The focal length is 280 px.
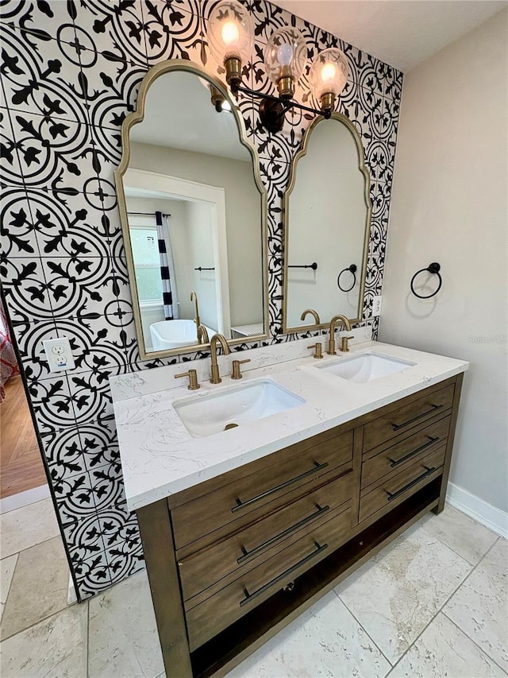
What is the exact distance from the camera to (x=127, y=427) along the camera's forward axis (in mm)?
976

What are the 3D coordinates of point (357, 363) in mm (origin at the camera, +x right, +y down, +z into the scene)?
(613, 146, 1676)

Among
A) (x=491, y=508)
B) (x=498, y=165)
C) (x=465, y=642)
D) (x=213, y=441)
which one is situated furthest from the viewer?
(x=491, y=508)

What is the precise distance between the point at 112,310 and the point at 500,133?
1.90 metres

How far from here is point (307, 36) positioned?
1293 mm

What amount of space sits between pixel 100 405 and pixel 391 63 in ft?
7.42

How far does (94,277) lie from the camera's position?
3.48 ft

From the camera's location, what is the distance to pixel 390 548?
4.83 feet

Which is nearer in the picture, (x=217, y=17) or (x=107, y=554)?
(x=217, y=17)

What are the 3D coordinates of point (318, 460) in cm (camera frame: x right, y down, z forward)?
(23, 43, 101)

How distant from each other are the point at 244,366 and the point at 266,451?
63 cm

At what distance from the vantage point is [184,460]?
2.59ft

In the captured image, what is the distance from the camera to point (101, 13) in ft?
3.05

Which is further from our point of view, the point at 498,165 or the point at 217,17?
the point at 498,165

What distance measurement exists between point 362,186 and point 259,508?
1724mm

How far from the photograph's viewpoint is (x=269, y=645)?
3.65ft

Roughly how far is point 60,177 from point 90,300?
0.41 m

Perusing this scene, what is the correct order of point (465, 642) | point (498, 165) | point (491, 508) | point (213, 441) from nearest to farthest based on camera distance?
point (213, 441)
point (465, 642)
point (498, 165)
point (491, 508)

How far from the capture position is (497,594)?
1258 mm

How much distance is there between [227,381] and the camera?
133 centimetres

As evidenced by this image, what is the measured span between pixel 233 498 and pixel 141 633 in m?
0.90

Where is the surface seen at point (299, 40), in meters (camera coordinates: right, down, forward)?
(0.18, -1.20, 1.14)

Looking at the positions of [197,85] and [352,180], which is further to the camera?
[352,180]
